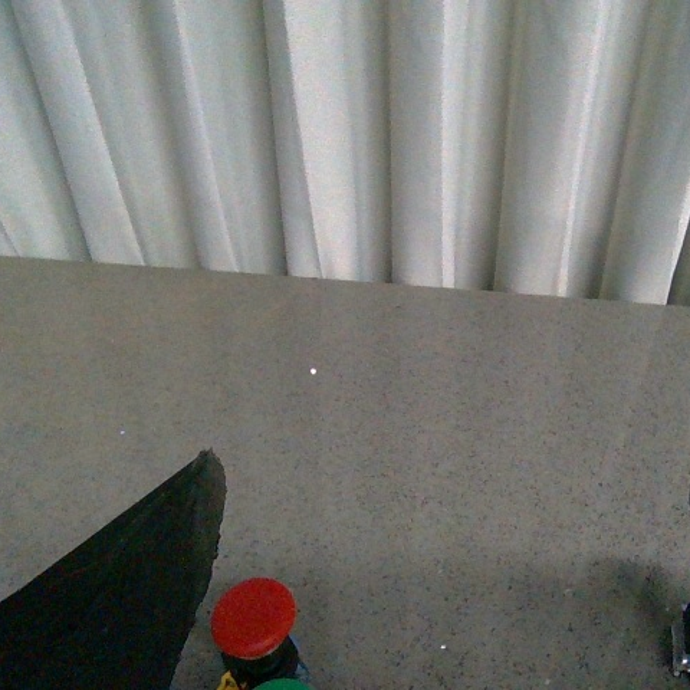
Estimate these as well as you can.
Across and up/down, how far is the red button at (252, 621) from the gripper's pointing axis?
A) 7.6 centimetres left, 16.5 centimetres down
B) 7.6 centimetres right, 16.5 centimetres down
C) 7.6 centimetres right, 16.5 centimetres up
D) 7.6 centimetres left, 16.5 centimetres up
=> A
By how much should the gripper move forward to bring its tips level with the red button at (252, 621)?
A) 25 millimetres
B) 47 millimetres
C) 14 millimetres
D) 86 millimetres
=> D
